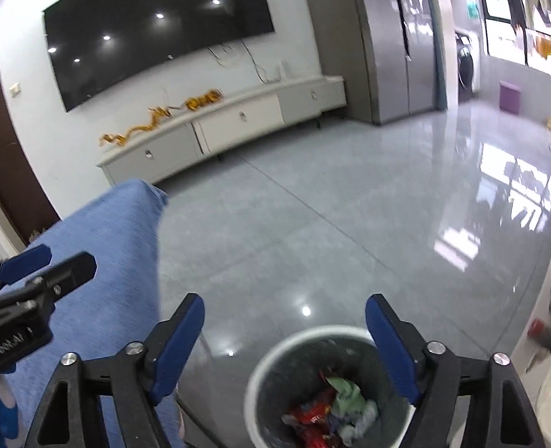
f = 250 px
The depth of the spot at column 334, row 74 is 173.3 centimetres.
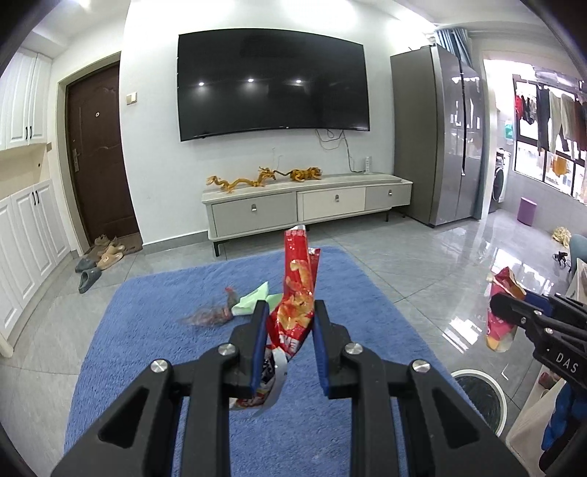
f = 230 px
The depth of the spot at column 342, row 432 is 18.5 centimetres.
